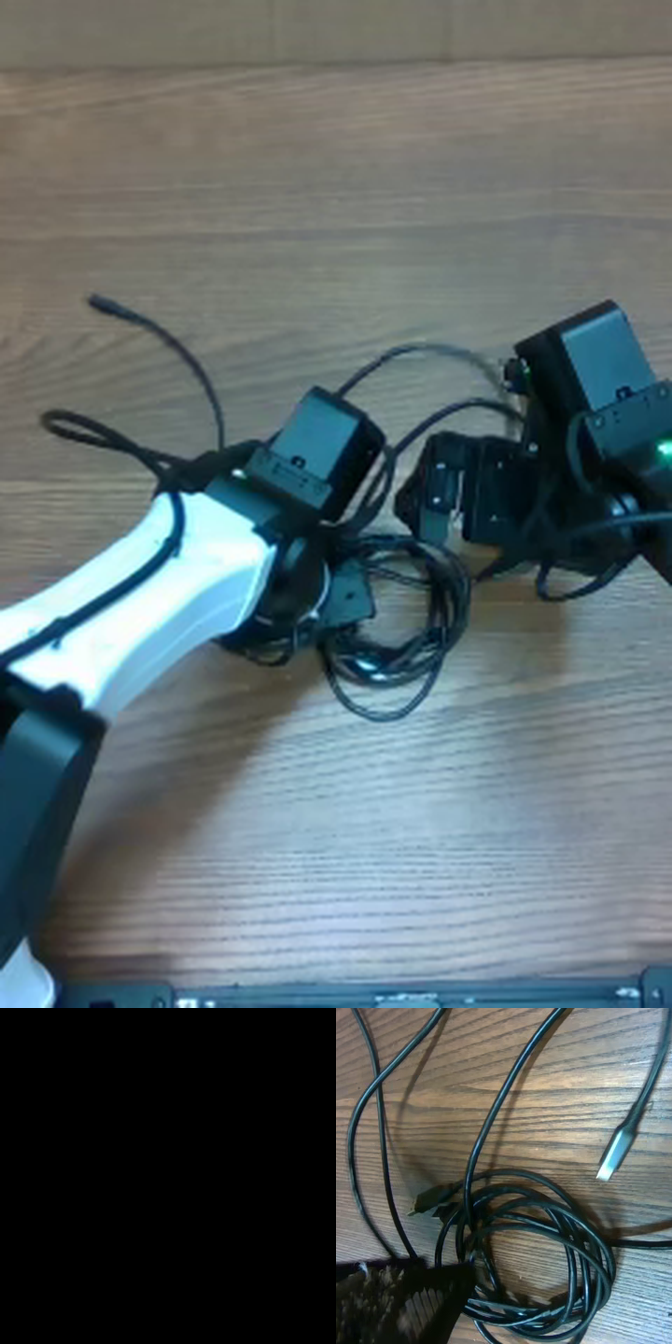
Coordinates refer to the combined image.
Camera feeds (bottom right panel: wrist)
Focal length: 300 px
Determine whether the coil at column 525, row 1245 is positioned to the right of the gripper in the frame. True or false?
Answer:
False.
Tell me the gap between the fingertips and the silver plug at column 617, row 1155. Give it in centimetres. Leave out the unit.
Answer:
9.3
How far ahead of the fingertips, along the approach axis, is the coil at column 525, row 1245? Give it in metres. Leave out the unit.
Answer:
0.095
